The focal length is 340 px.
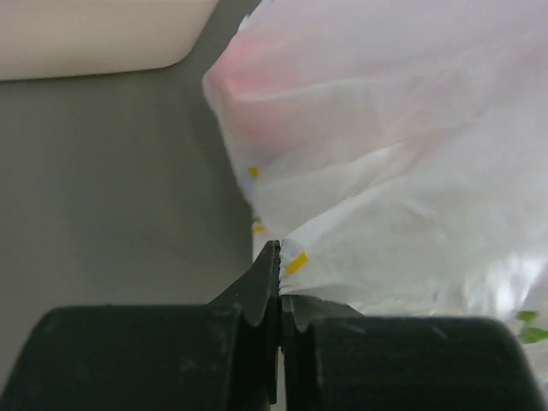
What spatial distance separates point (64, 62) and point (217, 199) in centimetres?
18.0

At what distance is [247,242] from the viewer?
0.358 metres

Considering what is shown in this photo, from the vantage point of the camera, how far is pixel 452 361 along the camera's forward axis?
3.1 centimetres

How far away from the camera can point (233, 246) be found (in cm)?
35.1

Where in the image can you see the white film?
[402, 154]

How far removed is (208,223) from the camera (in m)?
0.345

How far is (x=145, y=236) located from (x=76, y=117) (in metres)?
0.128

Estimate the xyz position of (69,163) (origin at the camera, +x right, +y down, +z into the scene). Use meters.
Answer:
(-0.183, -0.036, 0.300)

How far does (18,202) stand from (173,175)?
12.9 centimetres

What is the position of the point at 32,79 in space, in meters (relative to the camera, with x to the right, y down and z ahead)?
(-0.217, -0.113, 0.302)

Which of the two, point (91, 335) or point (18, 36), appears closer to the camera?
point (91, 335)

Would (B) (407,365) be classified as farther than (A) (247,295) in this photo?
No

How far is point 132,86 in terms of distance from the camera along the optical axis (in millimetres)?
343

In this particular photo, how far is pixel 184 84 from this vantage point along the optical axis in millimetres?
370

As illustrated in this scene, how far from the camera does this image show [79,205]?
0.296m

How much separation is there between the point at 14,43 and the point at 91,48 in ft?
0.169

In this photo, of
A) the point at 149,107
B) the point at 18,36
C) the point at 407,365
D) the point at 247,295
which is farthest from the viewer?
the point at 149,107

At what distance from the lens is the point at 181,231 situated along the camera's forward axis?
0.331m
